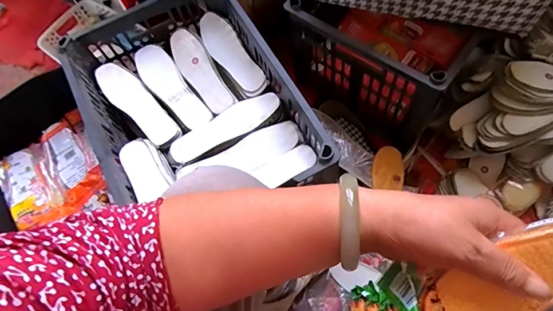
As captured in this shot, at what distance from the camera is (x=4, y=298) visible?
0.654 ft

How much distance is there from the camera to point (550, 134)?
705mm

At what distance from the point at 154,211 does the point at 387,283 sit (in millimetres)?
194

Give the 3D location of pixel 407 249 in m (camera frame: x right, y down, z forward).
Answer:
(0.093, 0.067, 0.255)

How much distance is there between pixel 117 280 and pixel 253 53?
0.580 meters

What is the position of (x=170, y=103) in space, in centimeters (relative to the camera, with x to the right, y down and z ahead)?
(-21.3, -10.2, 76.4)

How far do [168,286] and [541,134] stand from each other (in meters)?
0.748

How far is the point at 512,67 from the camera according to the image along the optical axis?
67.7cm

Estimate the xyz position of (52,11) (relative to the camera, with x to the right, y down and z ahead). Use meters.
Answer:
(-0.658, -0.423, 1.146)

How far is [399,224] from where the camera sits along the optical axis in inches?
9.94

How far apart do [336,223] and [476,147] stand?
599 millimetres

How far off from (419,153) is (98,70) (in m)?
0.720

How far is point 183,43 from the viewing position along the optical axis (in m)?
0.808

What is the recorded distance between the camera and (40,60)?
1.116 metres

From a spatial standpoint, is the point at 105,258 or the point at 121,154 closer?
the point at 105,258

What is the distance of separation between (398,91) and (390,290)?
51.8 cm

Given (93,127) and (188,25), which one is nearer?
(93,127)

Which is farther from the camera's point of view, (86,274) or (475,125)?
(475,125)

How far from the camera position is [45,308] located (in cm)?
21.4

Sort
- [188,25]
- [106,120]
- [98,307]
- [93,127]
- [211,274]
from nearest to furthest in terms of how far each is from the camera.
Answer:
[98,307] → [211,274] → [93,127] → [106,120] → [188,25]

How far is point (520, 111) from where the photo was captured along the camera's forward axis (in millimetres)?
685

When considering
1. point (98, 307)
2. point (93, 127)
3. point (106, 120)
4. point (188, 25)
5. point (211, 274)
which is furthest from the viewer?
point (188, 25)

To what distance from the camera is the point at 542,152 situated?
2.446ft
